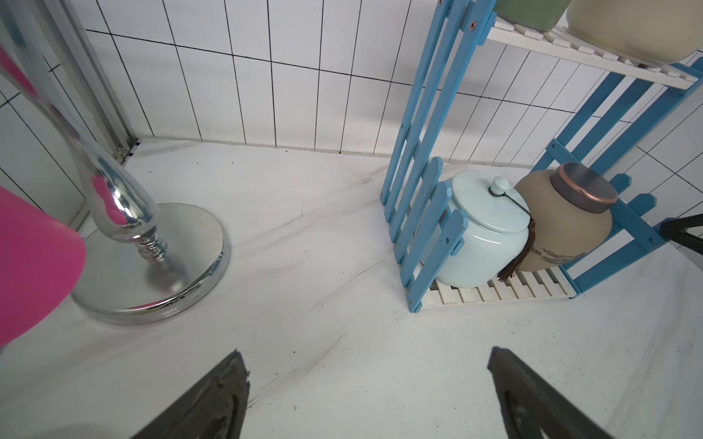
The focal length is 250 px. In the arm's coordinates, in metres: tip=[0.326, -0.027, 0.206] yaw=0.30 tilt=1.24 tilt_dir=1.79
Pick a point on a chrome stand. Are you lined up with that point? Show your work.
Chrome stand: pixel (160, 274)
Where the gripper would land if lowered vertically: (317, 426)
Error right in the picture ≈ -0.186 m
Error up in the picture ≈ 0.115 m
Picture right, in the arm's axes = (cos(yaw), sin(yaw)) = (cos(0.30), sin(0.30)) = (0.955, 0.296)
Picture up, in the arm's axes = (-sin(yaw), cos(yaw)) = (-0.296, 0.955)
Move = error right · picture right + error up · picture up = -0.186 · (0.955, 0.296) + 0.115 · (-0.296, 0.955) = (-0.212, 0.055) m
Target = tip + move = (0.326, -0.027) + (-0.212, 0.055) = (0.114, 0.028) m
Length of the move = √((-0.212)² + 0.055²) = 0.219 m
Lined up (within 0.02 m)? 0.219 ≥ 0.02, so no
